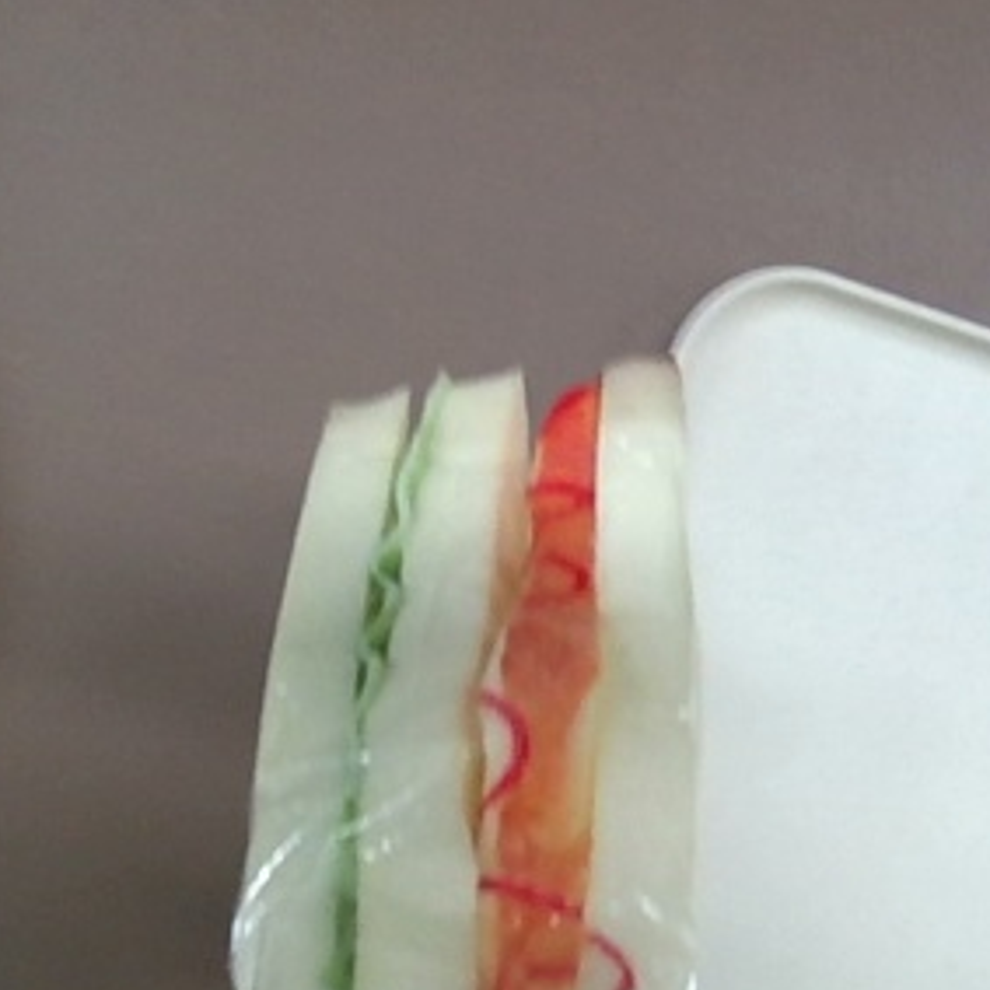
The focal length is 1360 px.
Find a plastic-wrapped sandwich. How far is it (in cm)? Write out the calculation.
Location: (463, 946)
Edge pixels: (246, 893), (687, 893)
Apparent size = 687 - 246 = 441 px
True size ≈ 4.8 cm
Distance = focal length · true size / apparent size = 1360 · 4.8 / 441 = 14.8 cm
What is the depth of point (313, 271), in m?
0.401
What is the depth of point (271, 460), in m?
0.406
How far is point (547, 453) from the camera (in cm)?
17.9
